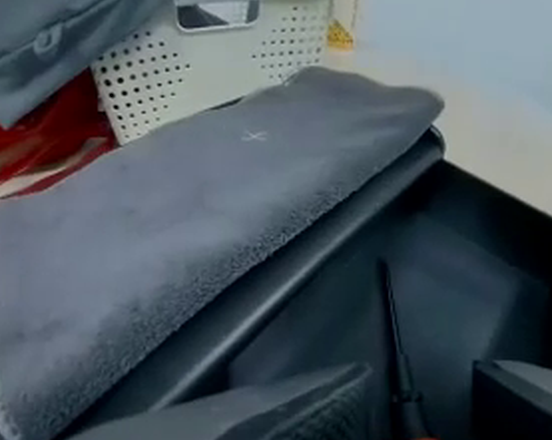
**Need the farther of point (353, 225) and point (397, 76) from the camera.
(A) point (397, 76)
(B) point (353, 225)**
A

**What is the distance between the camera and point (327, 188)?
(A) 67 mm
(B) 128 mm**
B

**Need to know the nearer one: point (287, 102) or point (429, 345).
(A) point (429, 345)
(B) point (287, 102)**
A

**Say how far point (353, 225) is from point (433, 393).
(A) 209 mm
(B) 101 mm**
B

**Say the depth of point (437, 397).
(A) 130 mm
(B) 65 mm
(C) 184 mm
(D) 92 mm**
A

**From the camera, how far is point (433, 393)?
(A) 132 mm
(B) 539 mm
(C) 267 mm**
A

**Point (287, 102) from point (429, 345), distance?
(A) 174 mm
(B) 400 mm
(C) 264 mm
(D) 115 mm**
A

